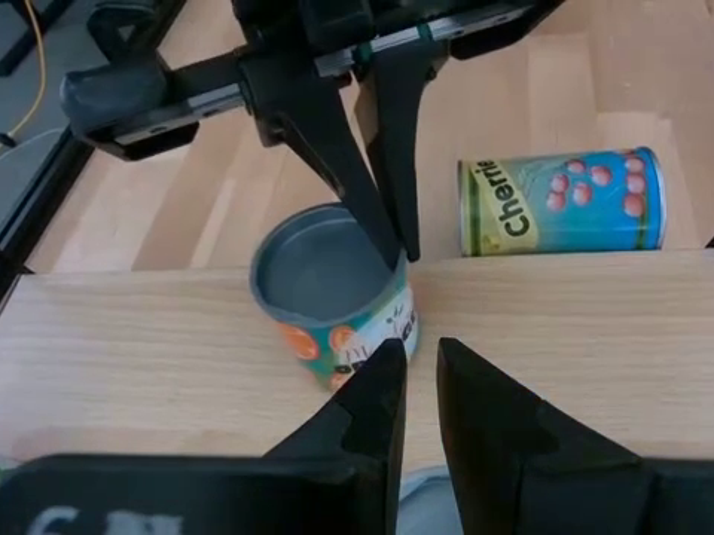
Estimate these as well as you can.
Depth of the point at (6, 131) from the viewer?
about 211 centimeters
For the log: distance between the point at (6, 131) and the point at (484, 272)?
about 251 centimeters
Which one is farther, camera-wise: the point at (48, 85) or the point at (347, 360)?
the point at (48, 85)
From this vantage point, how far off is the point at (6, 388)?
about 27 centimeters
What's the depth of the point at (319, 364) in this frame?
about 20 centimeters
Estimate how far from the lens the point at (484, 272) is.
about 24 centimeters
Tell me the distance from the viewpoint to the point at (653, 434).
about 19 centimeters
